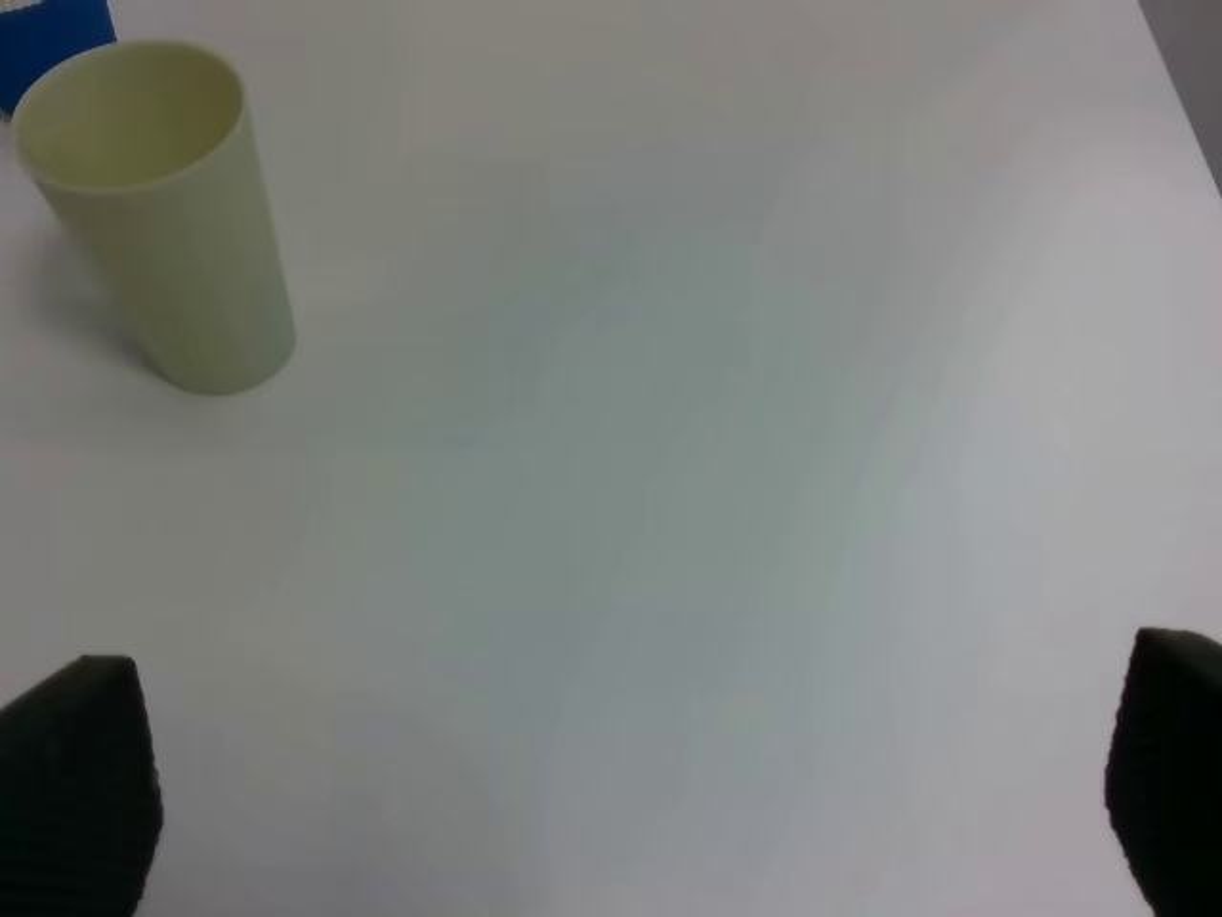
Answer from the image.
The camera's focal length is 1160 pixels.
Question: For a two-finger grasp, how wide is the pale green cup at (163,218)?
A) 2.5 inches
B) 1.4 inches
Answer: A

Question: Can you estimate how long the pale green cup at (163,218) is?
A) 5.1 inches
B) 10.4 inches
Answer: A

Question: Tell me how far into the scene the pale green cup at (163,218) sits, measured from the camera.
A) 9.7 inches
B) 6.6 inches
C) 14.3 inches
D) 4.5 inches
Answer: C

